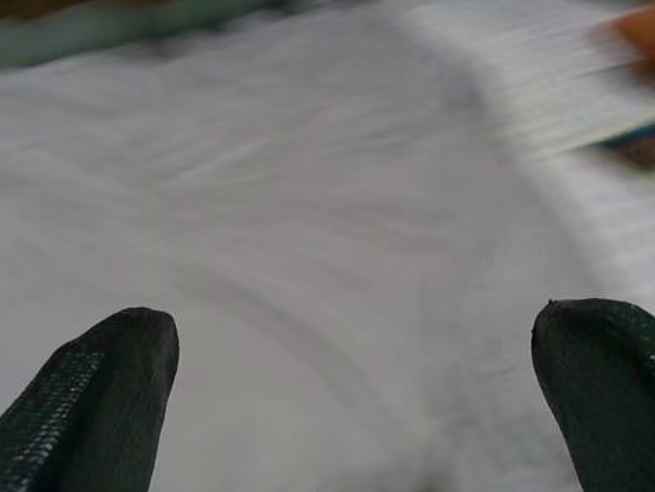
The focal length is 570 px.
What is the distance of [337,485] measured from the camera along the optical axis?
0.367 meters

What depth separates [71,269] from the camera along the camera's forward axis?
53.9cm

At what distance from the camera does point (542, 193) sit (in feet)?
1.774

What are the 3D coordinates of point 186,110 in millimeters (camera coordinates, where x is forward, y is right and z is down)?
(820, -205, -197)

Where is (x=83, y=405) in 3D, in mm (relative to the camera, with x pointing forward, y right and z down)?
(65, -29, 19)

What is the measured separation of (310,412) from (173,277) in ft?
0.660

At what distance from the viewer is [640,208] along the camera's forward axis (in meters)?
0.576

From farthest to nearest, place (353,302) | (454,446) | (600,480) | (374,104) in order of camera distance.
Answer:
1. (374,104)
2. (353,302)
3. (454,446)
4. (600,480)

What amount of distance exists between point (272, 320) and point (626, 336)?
16.04 inches

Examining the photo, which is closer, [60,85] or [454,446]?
[454,446]

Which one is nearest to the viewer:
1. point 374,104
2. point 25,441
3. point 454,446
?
point 25,441

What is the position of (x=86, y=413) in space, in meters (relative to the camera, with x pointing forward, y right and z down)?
(0.064, -0.028, 0.020)

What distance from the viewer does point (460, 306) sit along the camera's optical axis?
436 millimetres

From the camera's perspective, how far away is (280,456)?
378 mm

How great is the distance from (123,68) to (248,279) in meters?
0.580

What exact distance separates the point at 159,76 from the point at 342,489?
28.83 inches

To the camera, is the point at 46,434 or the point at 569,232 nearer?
the point at 46,434

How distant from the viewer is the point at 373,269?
1.664 ft

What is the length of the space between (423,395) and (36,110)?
2.423ft

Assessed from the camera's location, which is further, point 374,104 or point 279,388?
point 374,104

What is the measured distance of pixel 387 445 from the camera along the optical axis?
0.381 m

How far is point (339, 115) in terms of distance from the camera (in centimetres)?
78.5
